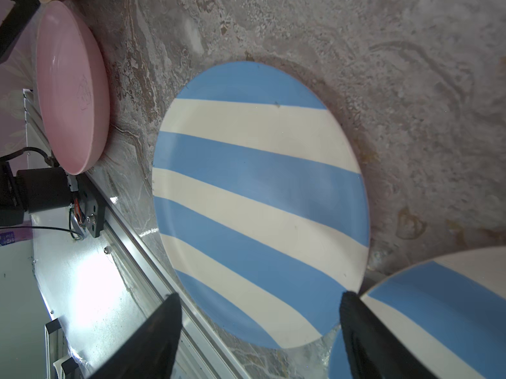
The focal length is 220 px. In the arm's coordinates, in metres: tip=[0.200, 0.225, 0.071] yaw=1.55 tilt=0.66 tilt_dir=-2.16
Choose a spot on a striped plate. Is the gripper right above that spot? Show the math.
Striped plate: at (259, 191)
Spot straight below the gripper: (309, 252)
Gap right in the picture ≈ -0.042 m
Gap up in the picture ≈ 0.035 m
Picture right, in the arm's axes = (cos(yaw), sin(yaw)) = (cos(1.55), sin(1.55)) = (0.021, 1.000)
Picture up, in the arm's axes = (-sin(yaw), cos(yaw)) = (-1.000, 0.021)
Move = gap right × picture right + gap up × picture up = -0.042 × (0.021, 1.000) + 0.035 × (-1.000, 0.021) = (-0.036, -0.041) m
Target = tip + move = (0.200, 0.225) + (-0.036, -0.041) = (0.164, 0.184) m
Length of the move = √((-0.036)² + (-0.041)²) = 0.055 m
Lined up (within 0.02 m)? 0.055 ≥ 0.02, so no
